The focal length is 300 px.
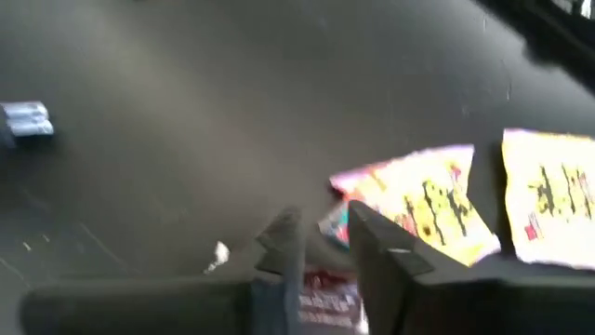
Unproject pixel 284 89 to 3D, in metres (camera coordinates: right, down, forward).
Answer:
(-0.008, -0.051, 0.197)

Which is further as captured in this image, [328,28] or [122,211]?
[328,28]

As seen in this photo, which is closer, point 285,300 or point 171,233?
point 285,300

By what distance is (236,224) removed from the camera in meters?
0.170

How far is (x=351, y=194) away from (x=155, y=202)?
0.112 m

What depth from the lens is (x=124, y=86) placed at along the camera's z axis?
0.189 metres

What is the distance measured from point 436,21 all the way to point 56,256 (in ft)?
0.943

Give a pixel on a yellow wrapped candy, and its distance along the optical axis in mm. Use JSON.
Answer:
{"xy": [419, 209], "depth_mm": 171}

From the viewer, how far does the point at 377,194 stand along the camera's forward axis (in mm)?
173

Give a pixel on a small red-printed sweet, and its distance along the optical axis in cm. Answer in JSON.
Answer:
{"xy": [324, 302], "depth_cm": 16.1}

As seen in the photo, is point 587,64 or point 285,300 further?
point 587,64

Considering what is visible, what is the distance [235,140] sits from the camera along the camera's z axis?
0.184 m

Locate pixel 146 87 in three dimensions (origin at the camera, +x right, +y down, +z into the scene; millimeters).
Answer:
(-95, -50, 189)

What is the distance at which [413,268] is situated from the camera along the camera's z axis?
6.3 cm

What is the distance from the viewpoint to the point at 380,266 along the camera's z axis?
80 mm

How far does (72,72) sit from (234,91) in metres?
0.103

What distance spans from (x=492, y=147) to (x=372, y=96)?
0.280ft

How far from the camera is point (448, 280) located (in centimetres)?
5.5

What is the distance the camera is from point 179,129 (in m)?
0.183
